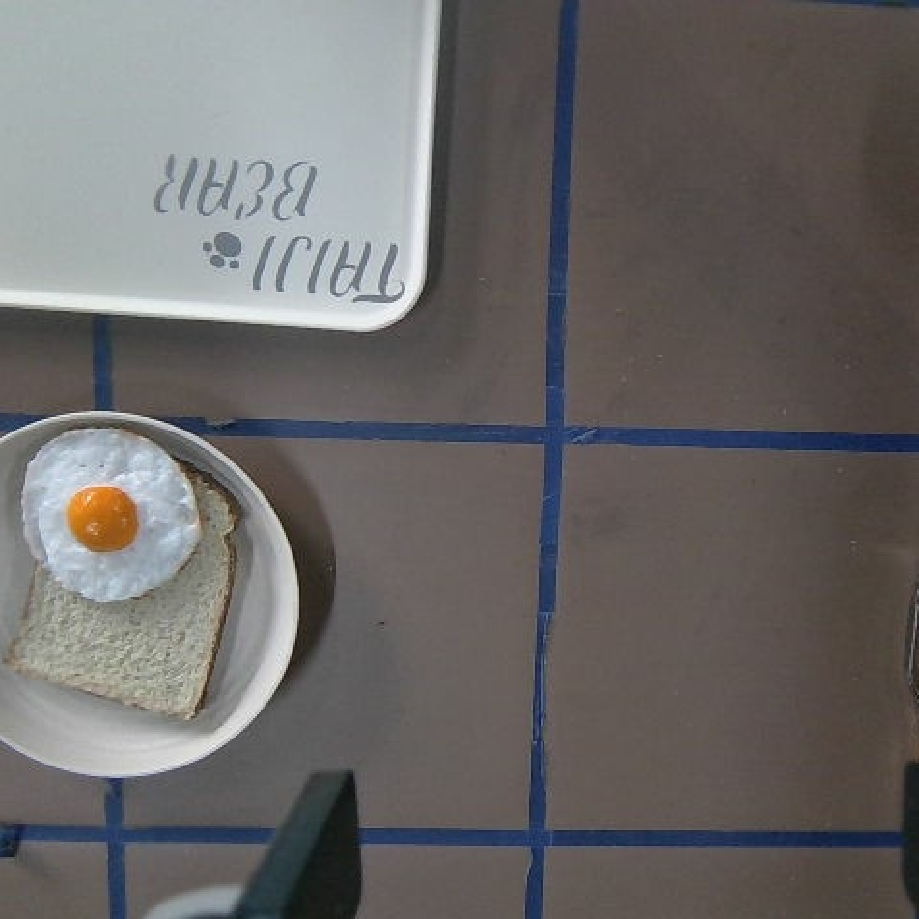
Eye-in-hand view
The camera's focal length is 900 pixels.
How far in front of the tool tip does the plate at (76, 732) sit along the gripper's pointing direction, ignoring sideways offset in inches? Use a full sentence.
The forward offset of the plate at (76, 732) from the gripper's fingertips along the gripper's pointing direction is 12.6 in.
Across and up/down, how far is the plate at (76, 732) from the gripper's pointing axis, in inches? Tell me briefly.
You'd move 10.9 in to the left and 5.0 in down.
